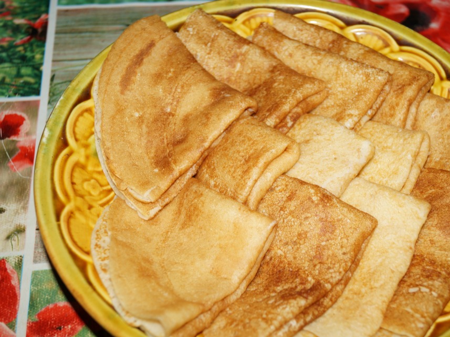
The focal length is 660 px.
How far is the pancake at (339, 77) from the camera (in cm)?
49.7
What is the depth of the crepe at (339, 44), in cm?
50.5
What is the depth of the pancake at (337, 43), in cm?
50.5
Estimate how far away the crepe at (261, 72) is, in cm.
49.5
